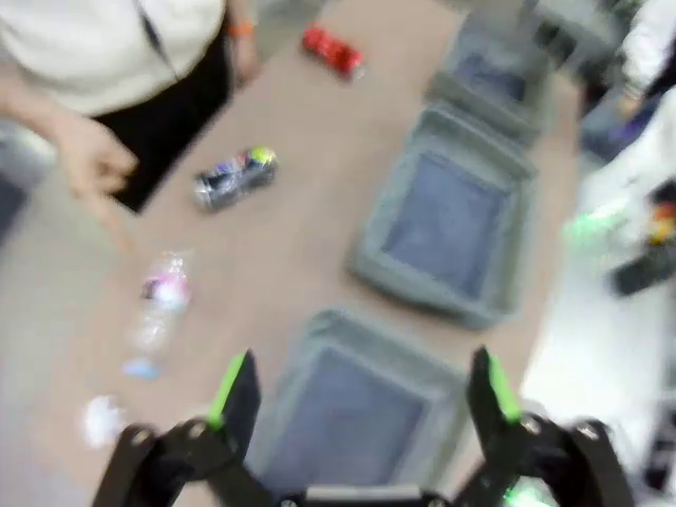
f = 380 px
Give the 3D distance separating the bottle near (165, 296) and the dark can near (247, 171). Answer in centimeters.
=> 19.5
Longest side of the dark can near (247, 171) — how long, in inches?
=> 4.8
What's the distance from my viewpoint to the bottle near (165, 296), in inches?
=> 16.5
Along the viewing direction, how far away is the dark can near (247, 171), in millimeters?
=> 492
